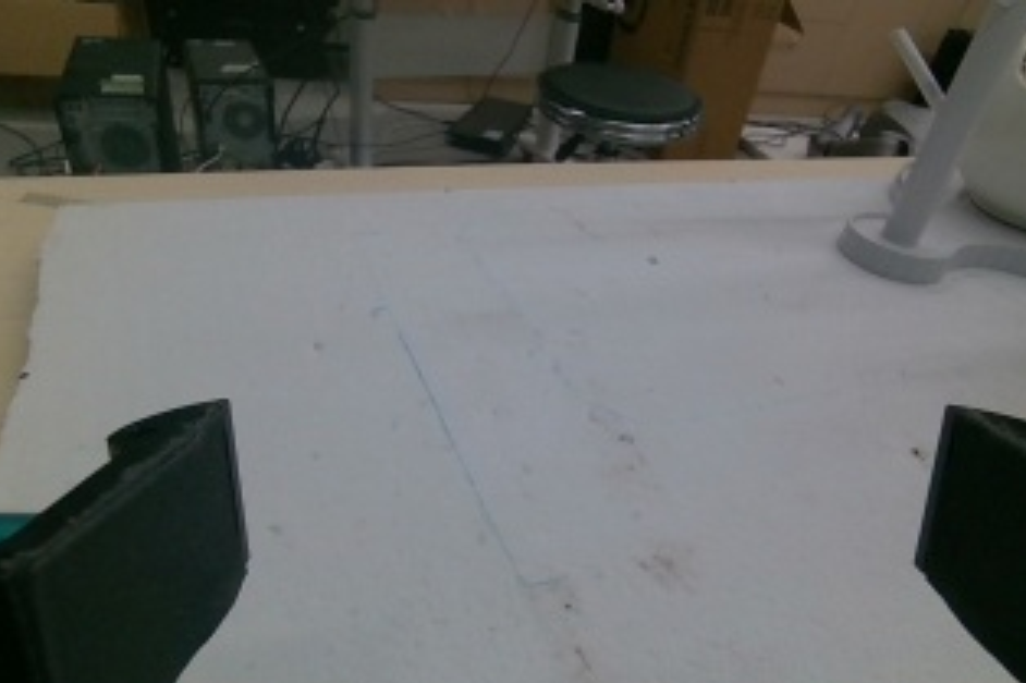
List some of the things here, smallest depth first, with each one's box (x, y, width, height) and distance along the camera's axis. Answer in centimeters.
black round stool: [539, 62, 164, 98]; 125.3 cm
black speaker: [56, 36, 124, 137]; 127.2 cm
black speaker: [183, 39, 95, 131]; 147.7 cm
cardboard box: [369, 0, 183, 105]; 223.0 cm
cardboard box: [752, 0, 232, 118]; 262.5 cm

